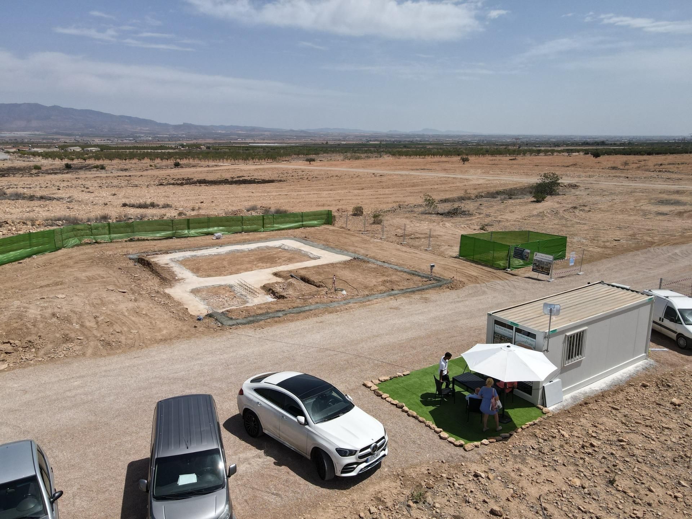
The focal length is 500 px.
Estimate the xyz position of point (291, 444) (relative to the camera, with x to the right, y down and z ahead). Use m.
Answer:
(-1.13, 3.81, 10.23)

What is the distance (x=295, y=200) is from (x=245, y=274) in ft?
96.1

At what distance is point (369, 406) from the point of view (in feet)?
41.1

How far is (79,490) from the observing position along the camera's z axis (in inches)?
368

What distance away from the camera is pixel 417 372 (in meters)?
14.6

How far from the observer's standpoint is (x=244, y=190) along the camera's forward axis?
60094mm

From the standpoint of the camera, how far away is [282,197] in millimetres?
55531

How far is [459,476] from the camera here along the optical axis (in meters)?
9.82

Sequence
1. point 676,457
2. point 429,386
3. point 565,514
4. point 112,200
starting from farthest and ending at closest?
point 112,200 > point 429,386 > point 676,457 > point 565,514

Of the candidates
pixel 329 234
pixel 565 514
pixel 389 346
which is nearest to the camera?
pixel 565 514

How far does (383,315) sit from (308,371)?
221 inches

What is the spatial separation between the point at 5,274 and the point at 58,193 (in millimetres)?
35414

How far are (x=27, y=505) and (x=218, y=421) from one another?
386cm

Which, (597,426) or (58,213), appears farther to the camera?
(58,213)

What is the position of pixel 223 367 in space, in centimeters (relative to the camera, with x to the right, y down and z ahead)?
(-363, 320, 1477)

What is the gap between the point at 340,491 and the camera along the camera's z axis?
933cm

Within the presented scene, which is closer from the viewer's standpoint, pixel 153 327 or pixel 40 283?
pixel 153 327

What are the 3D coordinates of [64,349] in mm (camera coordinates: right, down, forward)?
(-9020, 2895, 15977)

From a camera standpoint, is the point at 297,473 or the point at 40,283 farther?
the point at 40,283

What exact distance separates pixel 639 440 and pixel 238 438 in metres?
9.02

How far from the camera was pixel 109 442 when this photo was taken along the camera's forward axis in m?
10.9

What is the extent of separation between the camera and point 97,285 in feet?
72.5

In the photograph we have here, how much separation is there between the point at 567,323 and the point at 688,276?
16726mm
